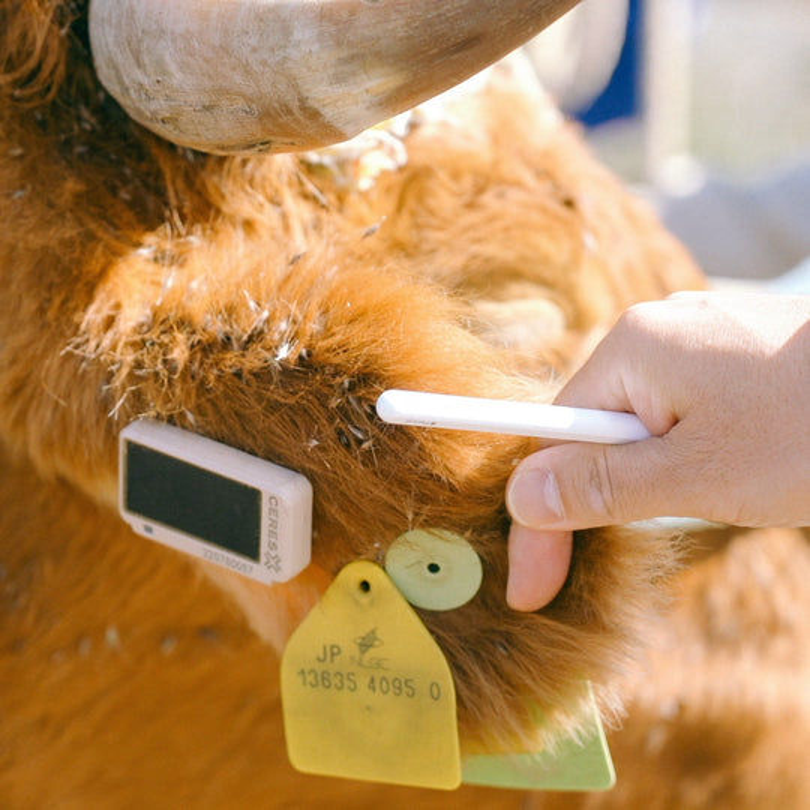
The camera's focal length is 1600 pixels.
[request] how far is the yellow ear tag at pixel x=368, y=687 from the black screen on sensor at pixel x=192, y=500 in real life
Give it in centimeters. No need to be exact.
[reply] 8 cm
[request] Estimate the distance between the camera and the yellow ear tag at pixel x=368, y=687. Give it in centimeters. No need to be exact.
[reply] 50 cm
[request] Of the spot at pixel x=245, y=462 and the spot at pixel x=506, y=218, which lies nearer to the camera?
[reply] the spot at pixel x=245, y=462
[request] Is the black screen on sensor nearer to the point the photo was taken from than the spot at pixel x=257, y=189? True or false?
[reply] true
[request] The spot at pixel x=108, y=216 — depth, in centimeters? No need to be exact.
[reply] 54 cm
